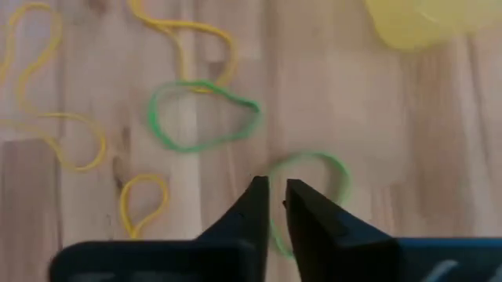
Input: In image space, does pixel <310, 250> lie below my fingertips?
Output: Yes.
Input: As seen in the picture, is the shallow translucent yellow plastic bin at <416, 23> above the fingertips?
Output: Yes.
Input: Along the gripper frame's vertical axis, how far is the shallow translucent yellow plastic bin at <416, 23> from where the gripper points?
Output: Up 7.0cm.
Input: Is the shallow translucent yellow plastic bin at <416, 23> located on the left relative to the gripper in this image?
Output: No.
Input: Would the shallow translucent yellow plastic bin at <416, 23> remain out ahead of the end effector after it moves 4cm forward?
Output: Yes.
